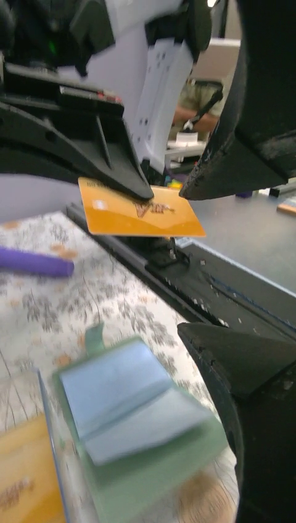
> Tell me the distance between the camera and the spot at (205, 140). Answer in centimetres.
149.8
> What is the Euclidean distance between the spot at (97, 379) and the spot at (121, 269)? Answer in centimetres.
21.6
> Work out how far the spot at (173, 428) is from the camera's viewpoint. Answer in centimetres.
20.3
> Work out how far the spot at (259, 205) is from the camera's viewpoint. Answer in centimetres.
70.5
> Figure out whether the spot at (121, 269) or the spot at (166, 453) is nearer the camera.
spot at (166, 453)
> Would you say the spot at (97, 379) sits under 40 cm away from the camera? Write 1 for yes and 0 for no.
1
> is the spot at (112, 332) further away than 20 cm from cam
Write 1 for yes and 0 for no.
1
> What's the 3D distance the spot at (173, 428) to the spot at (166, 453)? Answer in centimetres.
1.7
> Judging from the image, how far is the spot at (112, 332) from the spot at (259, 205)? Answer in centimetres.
55.9
